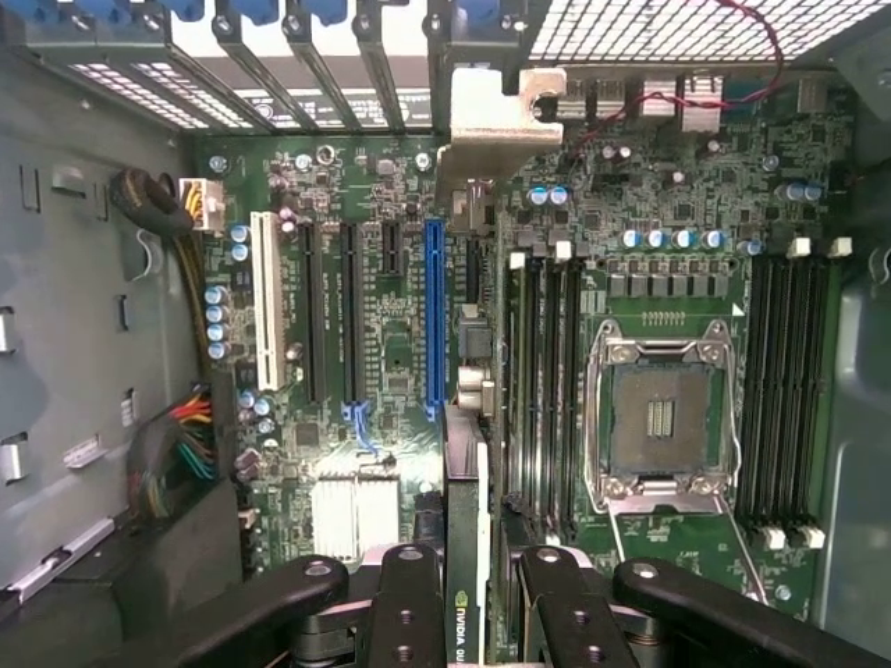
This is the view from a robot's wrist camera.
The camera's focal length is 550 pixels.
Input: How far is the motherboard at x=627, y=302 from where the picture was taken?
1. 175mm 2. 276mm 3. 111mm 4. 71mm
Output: 2. 276mm
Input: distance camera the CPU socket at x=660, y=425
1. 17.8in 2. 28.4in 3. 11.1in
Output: 3. 11.1in
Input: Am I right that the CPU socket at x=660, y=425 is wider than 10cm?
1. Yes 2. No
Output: 2. No
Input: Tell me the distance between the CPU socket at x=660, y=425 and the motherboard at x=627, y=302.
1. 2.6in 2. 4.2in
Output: 1. 2.6in
